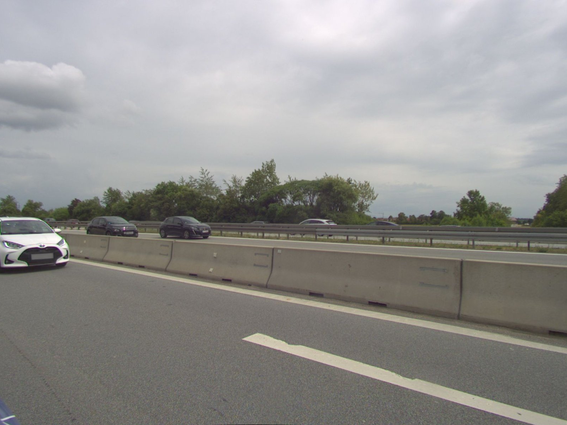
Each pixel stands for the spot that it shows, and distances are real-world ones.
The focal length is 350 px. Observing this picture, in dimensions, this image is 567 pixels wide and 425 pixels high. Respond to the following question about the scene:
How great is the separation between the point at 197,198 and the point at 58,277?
227ft

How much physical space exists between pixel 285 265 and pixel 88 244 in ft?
28.7

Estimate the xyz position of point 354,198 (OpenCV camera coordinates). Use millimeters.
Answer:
(10269, -2046, 52313)

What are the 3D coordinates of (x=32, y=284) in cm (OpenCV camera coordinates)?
(-544, 153, 733)

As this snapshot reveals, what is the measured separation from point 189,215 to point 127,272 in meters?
63.8

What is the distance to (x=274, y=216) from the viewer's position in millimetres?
54333

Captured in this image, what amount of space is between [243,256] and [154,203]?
74906 millimetres

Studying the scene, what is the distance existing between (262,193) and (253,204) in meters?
3.31

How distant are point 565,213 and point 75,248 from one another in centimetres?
6143

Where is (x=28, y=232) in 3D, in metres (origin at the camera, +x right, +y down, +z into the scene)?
(-8.35, 0.63, 11.06)

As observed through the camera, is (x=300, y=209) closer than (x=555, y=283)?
No

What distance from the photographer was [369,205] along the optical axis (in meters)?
61.7

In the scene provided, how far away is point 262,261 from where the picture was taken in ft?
24.5

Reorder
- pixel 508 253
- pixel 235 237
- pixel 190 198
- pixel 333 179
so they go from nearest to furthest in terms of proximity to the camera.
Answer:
pixel 508 253
pixel 235 237
pixel 333 179
pixel 190 198

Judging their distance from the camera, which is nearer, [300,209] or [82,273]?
[82,273]

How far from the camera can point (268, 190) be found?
63900 mm

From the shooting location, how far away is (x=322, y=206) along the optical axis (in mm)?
51438

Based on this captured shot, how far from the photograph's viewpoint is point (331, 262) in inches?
257

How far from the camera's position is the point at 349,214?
52.0m

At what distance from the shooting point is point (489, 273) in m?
5.10

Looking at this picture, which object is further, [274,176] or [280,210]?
[274,176]

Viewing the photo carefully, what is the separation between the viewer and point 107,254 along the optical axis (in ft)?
36.7

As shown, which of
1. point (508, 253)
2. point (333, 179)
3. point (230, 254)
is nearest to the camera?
point (230, 254)
